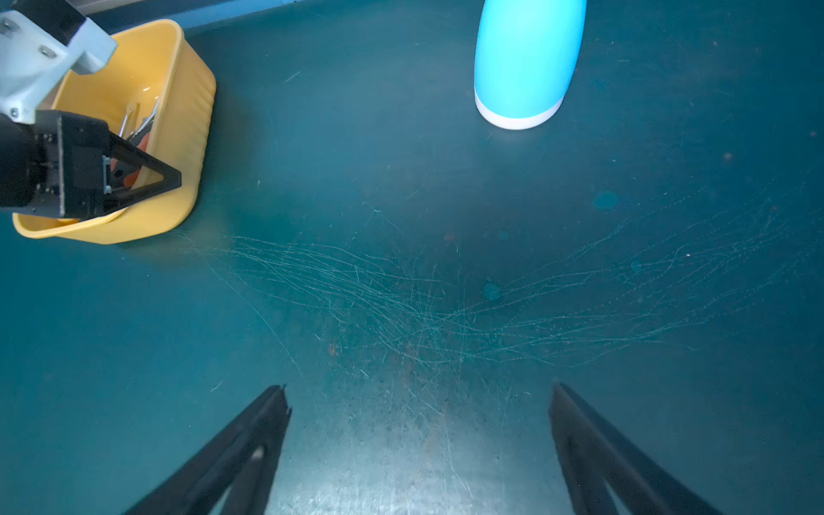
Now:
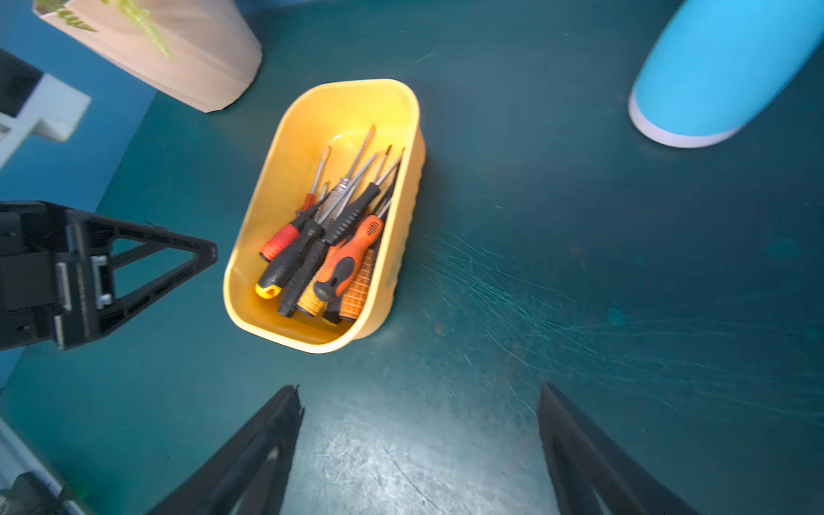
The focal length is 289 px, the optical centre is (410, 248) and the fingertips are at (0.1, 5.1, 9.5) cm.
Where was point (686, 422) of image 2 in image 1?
[560, 372]
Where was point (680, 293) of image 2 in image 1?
[539, 256]
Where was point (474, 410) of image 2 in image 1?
[376, 426]
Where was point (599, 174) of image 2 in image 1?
[461, 163]
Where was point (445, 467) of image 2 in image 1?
[354, 499]
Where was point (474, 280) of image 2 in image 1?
[362, 289]
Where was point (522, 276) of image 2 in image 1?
[406, 274]
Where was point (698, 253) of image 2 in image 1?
[546, 218]
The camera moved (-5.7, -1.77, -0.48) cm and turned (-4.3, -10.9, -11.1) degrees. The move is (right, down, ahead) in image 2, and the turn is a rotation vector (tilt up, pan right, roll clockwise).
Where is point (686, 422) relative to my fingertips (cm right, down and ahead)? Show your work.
Match in image 1: (560, 372)
Lens distortion: small
With the camera's turn undone = (560, 372) rotated by (4.3, 10.9, 11.1) degrees = (602, 394)
Disparity in x = 602 − 686 = -84 px
Pixels from centre = 602 − 410 = 192 px
Depth = (focal length × move right − pixels from centre × move ahead) / disparity = (289 × (-5.7) − 192 × (-0.48)) / (-84) = (-1647.3 − (-92.16)) / (-84) = -1555.14 / (-84) = 18.5 cm
Right of the camera ≈ 17.7 cm
Down from the camera ≈ 10.4 cm
From the fingertips = (right, down, depth) − fingertips = (17.7, 10.4, 18.5) − (0.1, 5.1, 9.5) = (17.6, 5.3, 9.0) cm
Between the fingers? no
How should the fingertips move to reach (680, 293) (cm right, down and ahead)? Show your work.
Match in image 1: (539, 256)
Lens distortion: small
With the camera's turn undone = (539, 256) rotated by (4.3, 10.9, 11.1) degrees = (609, 267)
Disparity in x = 609 − 680 = -71 px
Pixels from centre = 609 − 410 = 199 px
Depth = (focal length × move right − pixels from centre × move ahead) / disparity = (289 × (-5.7) − 199 × (-0.48)) / (-71) = (-1647.3 − (-95.52)) / (-71) = -1551.78 / (-71) = 21.9 cm
Right of the camera ≈ 20.5 cm
Down from the camera ≈ 3.2 cm
From the fingertips = (right, down, depth) − fingertips = (20.5, 3.2, 21.9) − (0.1, 5.1, 9.5) = (20.4, -1.9, 12.4) cm
Between the fingers? no
